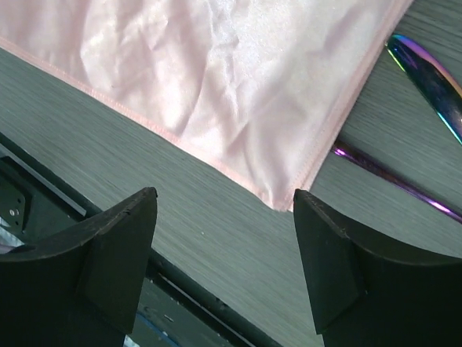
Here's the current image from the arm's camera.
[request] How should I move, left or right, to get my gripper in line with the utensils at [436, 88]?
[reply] right
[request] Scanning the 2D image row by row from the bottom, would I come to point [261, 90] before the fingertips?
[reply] no
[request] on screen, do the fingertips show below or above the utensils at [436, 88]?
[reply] below
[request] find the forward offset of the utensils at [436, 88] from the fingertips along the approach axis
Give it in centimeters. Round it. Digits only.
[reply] 6
